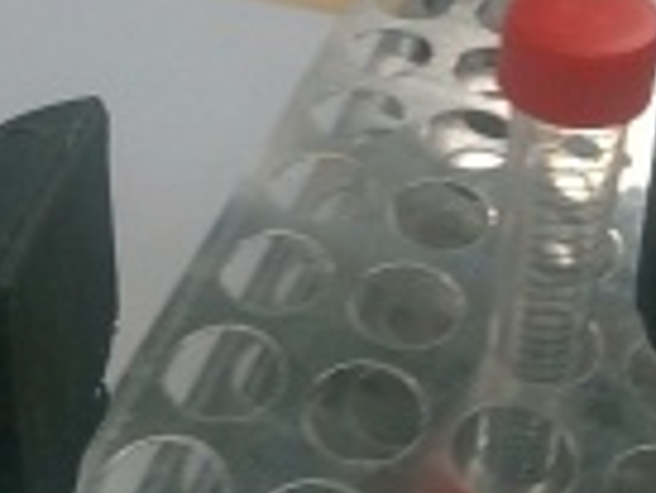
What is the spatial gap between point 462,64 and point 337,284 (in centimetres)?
7.2

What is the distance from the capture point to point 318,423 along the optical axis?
0.164 m

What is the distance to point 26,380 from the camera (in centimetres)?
7.9

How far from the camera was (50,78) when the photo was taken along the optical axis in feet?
1.105

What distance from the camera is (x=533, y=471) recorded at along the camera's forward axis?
15.8 cm

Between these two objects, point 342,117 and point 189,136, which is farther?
point 189,136

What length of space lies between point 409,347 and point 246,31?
21.0cm

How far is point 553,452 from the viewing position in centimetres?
16.1

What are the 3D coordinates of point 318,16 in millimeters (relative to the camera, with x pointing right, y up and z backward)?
(-4, 82, -365)

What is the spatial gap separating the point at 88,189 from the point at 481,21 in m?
0.169

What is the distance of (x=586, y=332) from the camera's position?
0.176 meters

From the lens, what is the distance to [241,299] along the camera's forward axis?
0.594 feet

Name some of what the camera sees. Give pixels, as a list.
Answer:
- clear red-capped tube [562,208]

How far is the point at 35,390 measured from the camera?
8.1 centimetres

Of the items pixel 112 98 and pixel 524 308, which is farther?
pixel 112 98

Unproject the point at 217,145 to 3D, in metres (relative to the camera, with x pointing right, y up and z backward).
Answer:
(-0.034, 0.031, -0.316)

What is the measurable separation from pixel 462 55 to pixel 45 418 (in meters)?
0.167

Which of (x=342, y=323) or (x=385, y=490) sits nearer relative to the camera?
(x=385, y=490)
